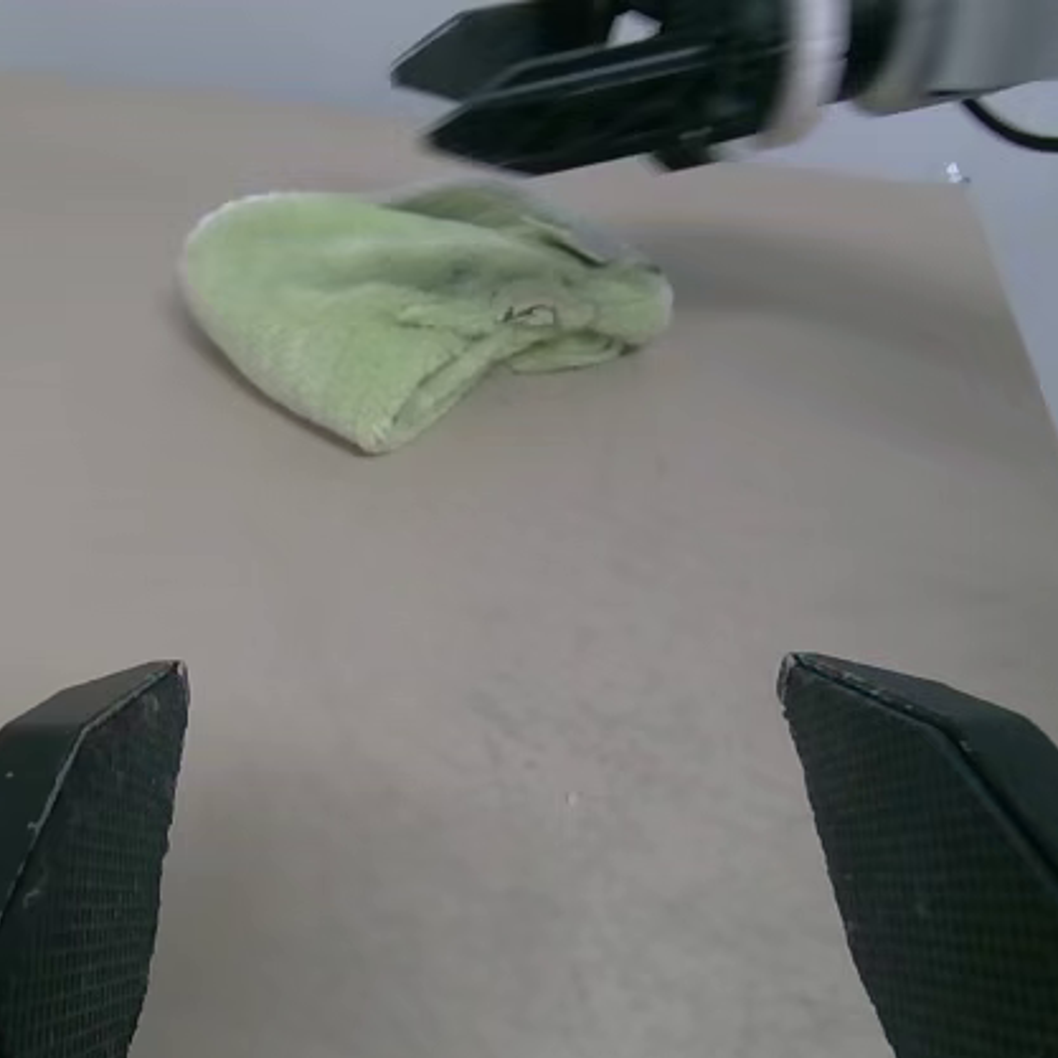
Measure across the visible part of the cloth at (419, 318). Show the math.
True size ≈ 17.7 cm
Endpoints: (207, 330), (670, 304)
Size in the image = √((670 − 207)² + (330 − 304)²) = 464 px
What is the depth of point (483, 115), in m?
0.301
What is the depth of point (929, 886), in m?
0.075
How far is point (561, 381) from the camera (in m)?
0.379
